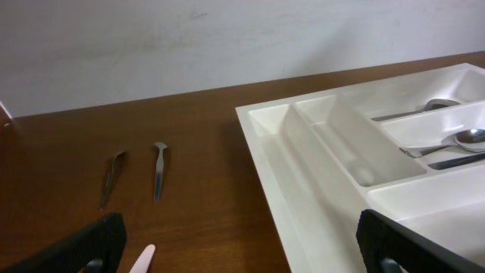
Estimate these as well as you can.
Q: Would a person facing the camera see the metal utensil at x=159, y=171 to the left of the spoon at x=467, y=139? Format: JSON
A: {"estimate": "no"}
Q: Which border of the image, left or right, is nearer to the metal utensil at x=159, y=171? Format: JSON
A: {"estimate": "left"}
